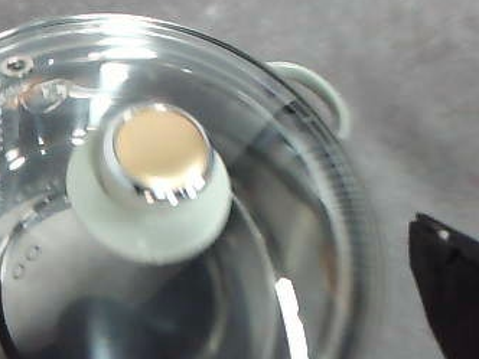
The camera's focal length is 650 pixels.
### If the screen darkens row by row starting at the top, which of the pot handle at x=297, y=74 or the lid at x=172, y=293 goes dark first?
The pot handle

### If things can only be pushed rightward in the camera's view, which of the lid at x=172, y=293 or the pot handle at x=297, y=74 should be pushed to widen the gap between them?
The pot handle

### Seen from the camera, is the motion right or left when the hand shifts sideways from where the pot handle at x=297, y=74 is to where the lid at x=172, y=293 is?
Left

